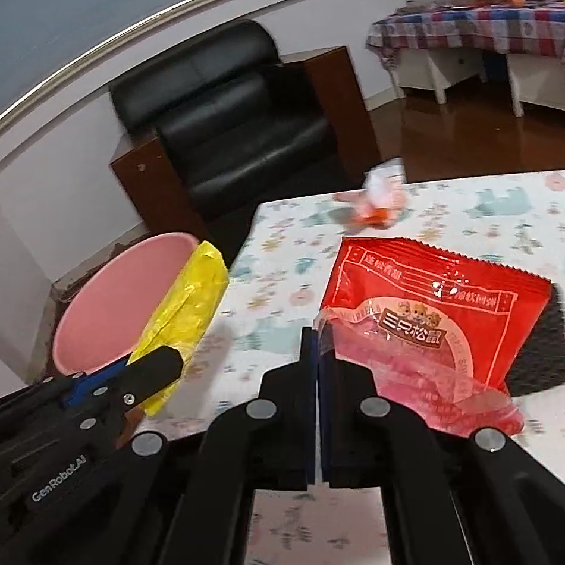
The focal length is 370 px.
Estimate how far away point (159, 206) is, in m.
1.106
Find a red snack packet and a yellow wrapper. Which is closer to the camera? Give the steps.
Red snack packet: at (439, 325), depth: about 13.9 cm
Yellow wrapper: at (178, 323), depth: about 17.5 cm
Compare the depths: 13.9 < 17.5
Closer to the camera: red snack packet
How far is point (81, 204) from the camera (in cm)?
160.4
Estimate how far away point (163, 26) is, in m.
1.399
